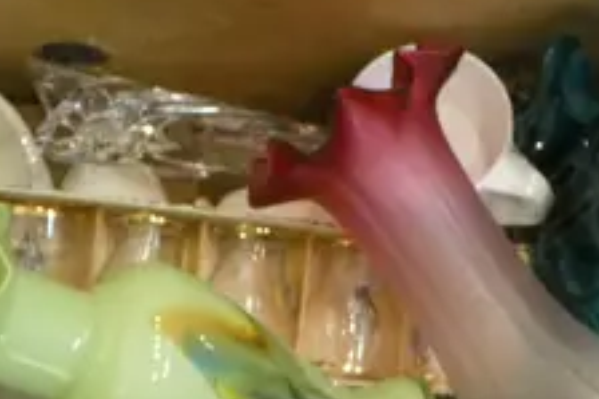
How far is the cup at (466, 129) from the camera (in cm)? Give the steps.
Endpoints: (375, 58), (544, 219)
Actual size ≈ 11.4 cm
Size in the image = √((544 - 375)² + (219 - 58)²) = 233 px
Focal length ≈ 2260 px
Distance = focal length · actual size / size in the image = 2260 · 11.4 / 233 = 110.6 cm
